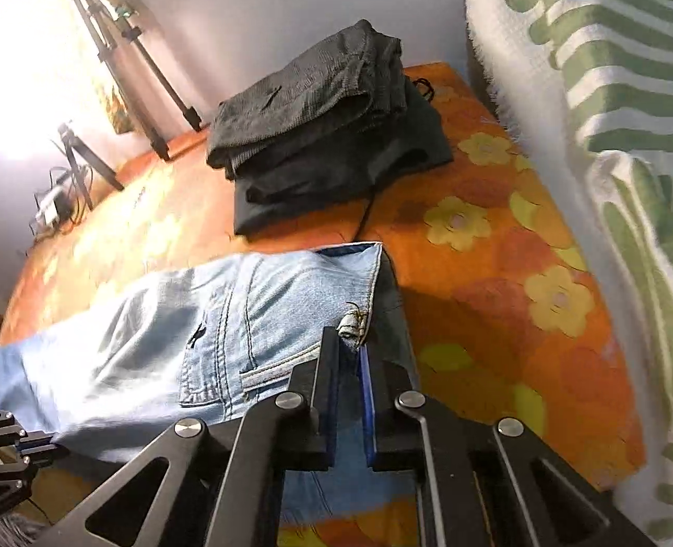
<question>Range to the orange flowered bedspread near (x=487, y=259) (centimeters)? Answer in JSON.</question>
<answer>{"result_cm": 26.8}</answer>
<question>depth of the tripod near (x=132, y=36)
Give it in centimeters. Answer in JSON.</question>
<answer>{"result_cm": 35.8}</answer>
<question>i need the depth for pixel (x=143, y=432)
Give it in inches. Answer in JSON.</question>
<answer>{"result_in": 6.9}</answer>
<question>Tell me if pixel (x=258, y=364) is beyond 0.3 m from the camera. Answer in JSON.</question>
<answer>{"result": false}</answer>
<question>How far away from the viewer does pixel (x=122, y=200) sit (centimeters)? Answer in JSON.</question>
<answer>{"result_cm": 51.4}</answer>
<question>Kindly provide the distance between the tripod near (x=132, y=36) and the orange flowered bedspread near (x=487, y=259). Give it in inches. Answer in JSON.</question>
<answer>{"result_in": 25.3}</answer>
